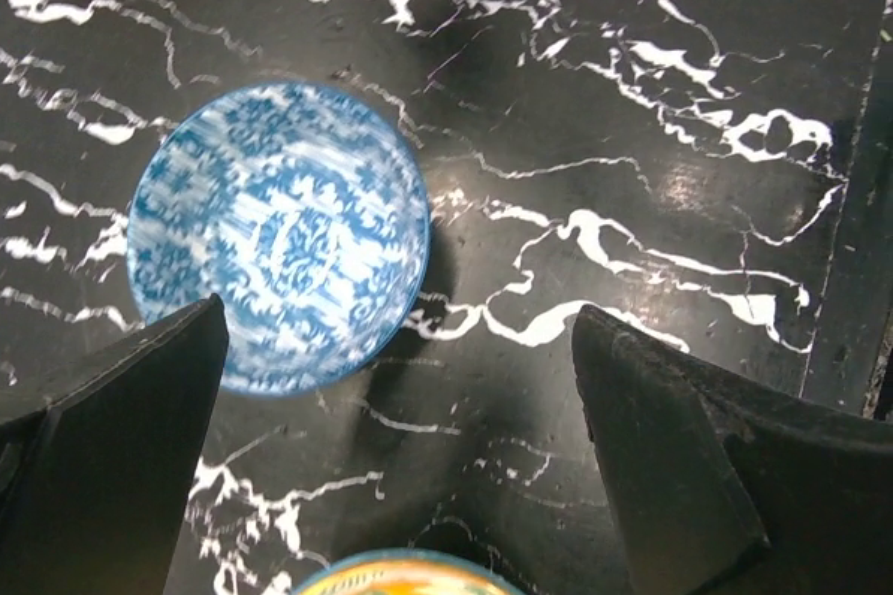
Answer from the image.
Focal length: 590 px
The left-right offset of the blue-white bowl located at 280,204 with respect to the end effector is 5.4 cm to the left.
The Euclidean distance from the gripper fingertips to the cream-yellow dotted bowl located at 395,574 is 9.4 cm.
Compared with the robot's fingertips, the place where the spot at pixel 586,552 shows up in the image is lower.
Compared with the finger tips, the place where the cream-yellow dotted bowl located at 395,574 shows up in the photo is lower.
